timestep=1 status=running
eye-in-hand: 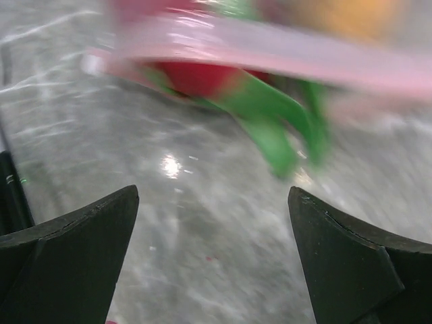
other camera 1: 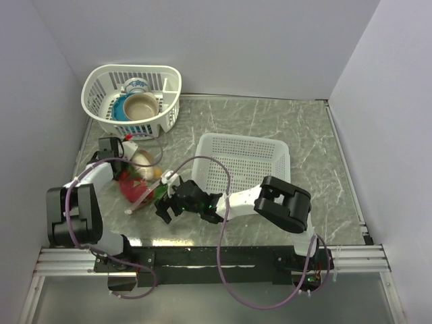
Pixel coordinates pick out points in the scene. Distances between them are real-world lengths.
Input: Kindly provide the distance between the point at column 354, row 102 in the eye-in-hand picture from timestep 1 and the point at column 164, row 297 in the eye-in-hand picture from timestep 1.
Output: approximately 185mm
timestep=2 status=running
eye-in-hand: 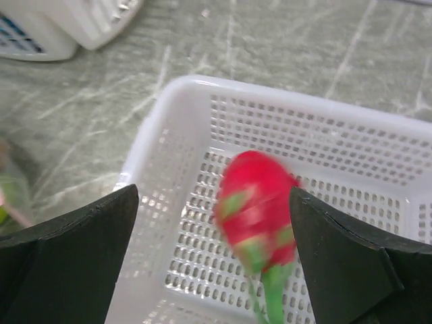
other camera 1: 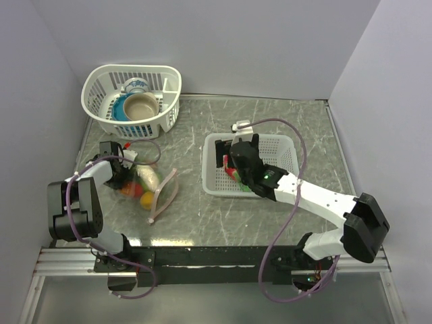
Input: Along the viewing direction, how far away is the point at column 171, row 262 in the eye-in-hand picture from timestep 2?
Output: approximately 318mm
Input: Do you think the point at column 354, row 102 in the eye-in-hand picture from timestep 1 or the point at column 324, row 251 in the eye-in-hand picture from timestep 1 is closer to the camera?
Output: the point at column 324, row 251 in the eye-in-hand picture from timestep 1
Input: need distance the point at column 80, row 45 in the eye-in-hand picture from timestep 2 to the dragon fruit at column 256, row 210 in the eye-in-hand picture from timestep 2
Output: approximately 399mm
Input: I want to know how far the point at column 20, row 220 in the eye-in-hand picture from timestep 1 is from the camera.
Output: approximately 211mm
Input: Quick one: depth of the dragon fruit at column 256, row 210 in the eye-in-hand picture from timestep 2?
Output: approximately 252mm
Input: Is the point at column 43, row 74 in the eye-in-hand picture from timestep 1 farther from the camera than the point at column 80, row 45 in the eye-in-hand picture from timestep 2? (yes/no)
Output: no
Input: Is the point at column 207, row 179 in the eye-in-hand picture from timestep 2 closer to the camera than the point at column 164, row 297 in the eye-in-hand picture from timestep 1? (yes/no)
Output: no
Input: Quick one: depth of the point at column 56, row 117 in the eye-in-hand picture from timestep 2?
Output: approximately 391mm
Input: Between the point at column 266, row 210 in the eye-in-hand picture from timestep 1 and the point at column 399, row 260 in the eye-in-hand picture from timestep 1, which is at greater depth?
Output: the point at column 266, row 210 in the eye-in-hand picture from timestep 1
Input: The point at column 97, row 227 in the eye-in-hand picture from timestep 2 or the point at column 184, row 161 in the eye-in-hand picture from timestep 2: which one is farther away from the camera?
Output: the point at column 184, row 161 in the eye-in-hand picture from timestep 2
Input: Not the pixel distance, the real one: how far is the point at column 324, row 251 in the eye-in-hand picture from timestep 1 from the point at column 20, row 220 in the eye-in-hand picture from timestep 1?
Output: approximately 230mm
